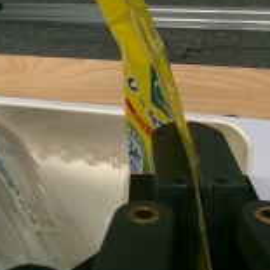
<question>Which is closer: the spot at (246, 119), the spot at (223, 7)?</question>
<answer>the spot at (246, 119)</answer>
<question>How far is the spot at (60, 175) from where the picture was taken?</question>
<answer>~14.5 inches</answer>
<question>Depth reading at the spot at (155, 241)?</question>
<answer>~2.6 inches</answer>
